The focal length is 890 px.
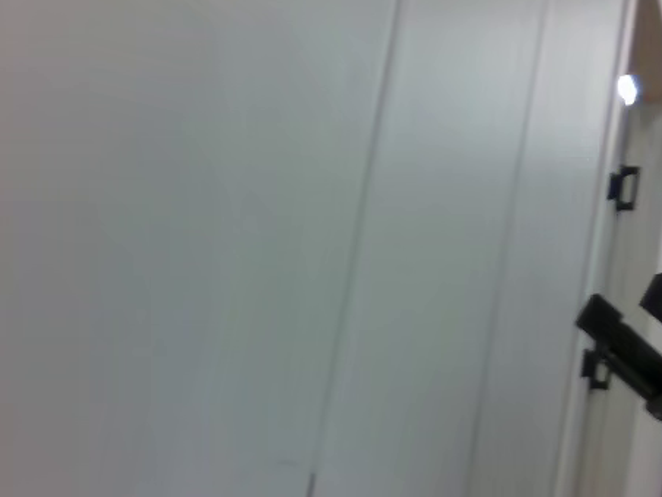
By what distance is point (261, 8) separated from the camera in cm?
46.6

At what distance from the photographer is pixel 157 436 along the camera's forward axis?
0.434 m

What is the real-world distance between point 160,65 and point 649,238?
1.128 metres

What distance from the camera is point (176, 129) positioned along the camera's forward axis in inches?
16.47

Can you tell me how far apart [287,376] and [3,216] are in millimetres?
230

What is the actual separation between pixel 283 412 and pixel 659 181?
102.6cm

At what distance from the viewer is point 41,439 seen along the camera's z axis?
0.376 metres

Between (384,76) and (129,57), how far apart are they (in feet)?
0.796

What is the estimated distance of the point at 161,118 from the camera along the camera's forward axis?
0.409 meters

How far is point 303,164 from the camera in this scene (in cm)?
51.8

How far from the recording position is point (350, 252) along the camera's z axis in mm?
582

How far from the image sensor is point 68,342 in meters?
0.381

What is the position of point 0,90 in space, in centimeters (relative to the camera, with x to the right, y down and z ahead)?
(-12.6, -6.0, 33.8)

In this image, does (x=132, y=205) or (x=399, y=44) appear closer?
(x=132, y=205)

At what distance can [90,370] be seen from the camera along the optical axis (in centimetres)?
39.3

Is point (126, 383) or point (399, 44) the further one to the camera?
point (399, 44)

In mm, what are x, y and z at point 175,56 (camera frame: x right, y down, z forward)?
(-72, -88, 412)

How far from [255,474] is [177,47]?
0.809 feet

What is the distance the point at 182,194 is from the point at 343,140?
0.158 m

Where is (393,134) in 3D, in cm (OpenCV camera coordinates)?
(4.2, -7.7, 61.5)

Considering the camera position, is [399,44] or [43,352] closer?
[43,352]
